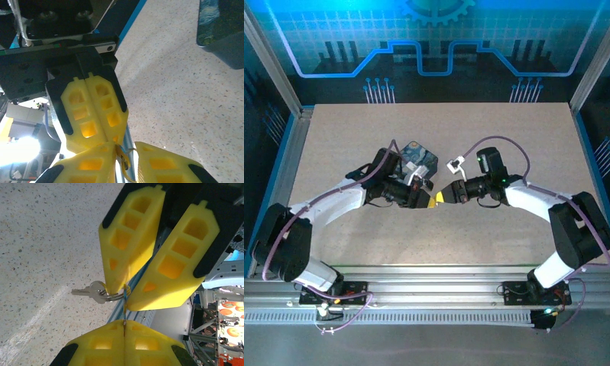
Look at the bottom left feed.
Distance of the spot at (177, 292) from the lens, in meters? approx. 0.072 m
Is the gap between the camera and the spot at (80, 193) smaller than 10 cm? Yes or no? no
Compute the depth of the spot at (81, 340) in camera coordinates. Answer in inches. approx. 2.6 in
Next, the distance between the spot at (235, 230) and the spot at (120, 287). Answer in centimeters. approx. 6.6 cm
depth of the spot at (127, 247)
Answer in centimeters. approx. 8.2 cm
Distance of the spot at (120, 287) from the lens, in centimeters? approx. 9.3 cm
